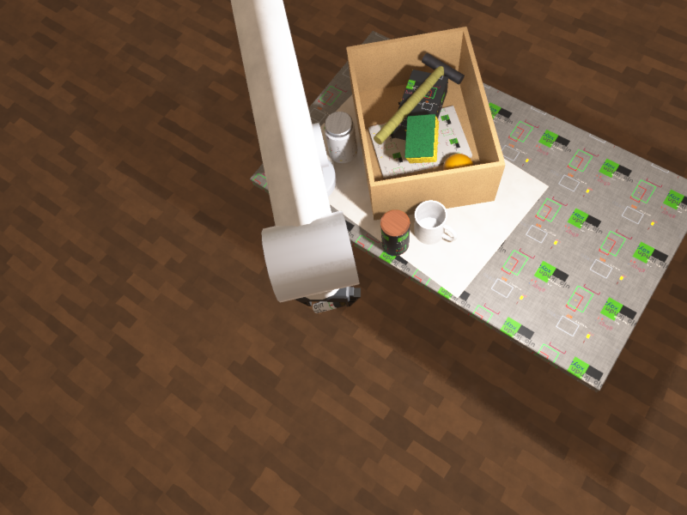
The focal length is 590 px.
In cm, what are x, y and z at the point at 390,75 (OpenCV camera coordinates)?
(12.4, -48.3, 156.4)

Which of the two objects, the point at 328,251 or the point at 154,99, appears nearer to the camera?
the point at 328,251

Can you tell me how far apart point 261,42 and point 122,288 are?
1.69 metres

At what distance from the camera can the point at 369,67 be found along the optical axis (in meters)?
1.53

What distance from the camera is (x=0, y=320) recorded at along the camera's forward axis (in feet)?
7.62

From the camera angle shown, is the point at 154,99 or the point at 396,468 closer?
the point at 396,468

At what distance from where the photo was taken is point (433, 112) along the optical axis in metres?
1.42

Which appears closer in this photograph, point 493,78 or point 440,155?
point 440,155

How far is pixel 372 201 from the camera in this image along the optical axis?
4.496 feet

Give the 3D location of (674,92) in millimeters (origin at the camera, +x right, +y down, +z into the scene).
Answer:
(1364, -681, 2435)

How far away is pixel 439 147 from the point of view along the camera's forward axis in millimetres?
1511

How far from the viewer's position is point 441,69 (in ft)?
4.75

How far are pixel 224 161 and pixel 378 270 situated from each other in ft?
2.70

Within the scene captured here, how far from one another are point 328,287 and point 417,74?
2.801 ft

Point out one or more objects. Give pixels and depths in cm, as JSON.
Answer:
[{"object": "hammer", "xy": [419, 94], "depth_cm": 142.1}, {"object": "mug", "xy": [431, 219], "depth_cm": 144.6}, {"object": "battery", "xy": [326, 306], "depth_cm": 100.7}, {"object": "jar", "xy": [341, 136], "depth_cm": 142.3}]

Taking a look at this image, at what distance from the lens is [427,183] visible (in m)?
1.33

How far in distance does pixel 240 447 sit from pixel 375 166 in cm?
113.1

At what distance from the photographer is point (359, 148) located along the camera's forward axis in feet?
5.08
